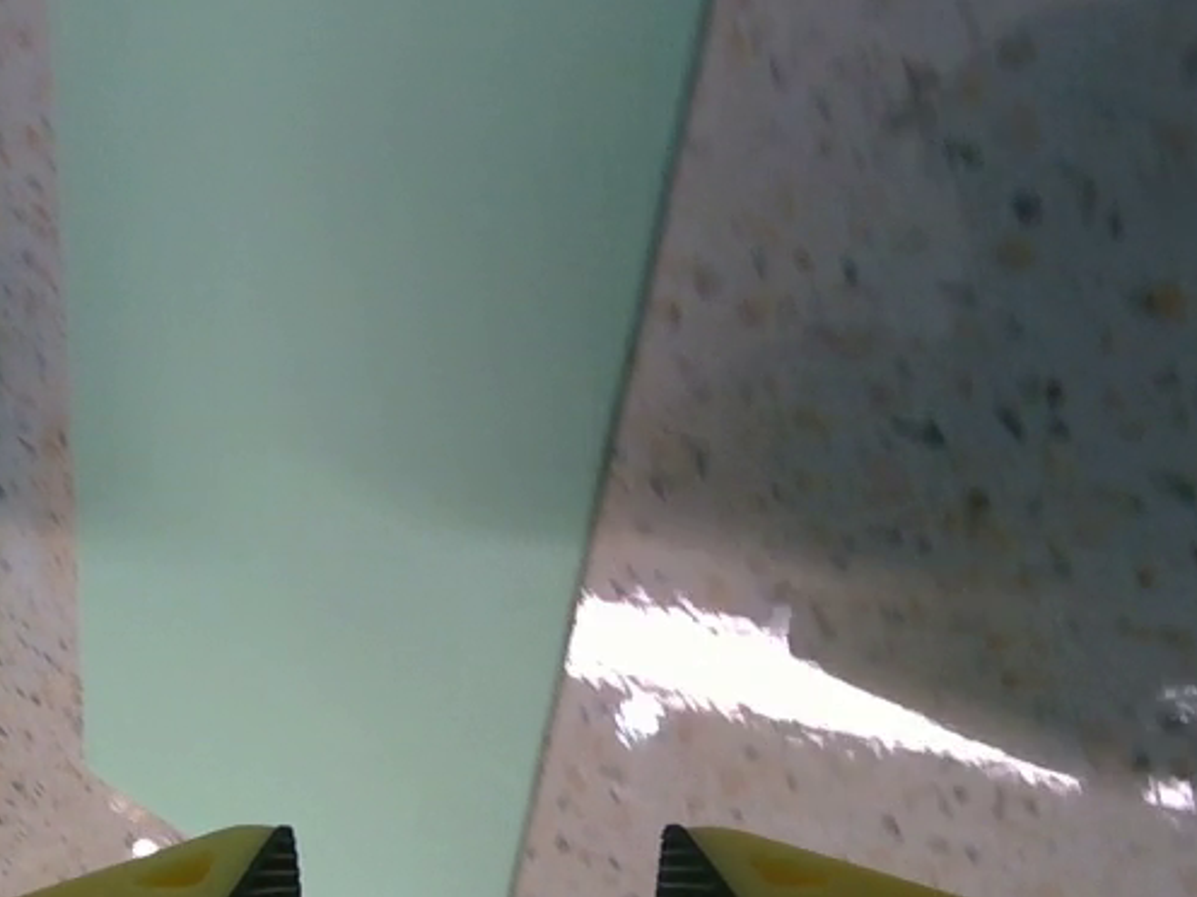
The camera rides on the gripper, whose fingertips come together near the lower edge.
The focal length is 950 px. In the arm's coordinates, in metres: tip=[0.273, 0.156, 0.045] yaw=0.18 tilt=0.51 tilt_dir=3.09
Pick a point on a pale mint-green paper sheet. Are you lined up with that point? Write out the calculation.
Pale mint-green paper sheet: at (360, 160)
Spot straight below the gripper: (618, 694)
Gap right in the image ~ -0.037 m
Gap up in the image ~ 0.067 m
Image right, in the arm's axes = (cos(yaw), sin(yaw)) = (cos(0.18), sin(0.18)) = (0.984, 0.179)
Image up, in the arm's axes = (-sin(yaw), cos(yaw)) = (-0.179, 0.984)
Move = gap right * image right + gap up * image up = -0.037 * (0.984, 0.179) + 0.067 * (-0.179, 0.984) = (-0.048, 0.059) m
New position = tip + move = (0.273, 0.156) + (-0.048, 0.059) = (0.225, 0.215) m
Distance to move = sqrt((-0.048)**2 + 0.059**2) = 0.076 m
Lined up (within 0.02 m)? 0.076 >= 0.02, so no
